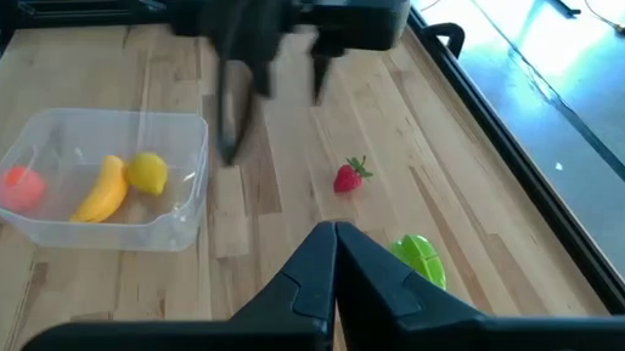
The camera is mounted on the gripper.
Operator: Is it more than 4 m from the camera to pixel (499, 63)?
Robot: No
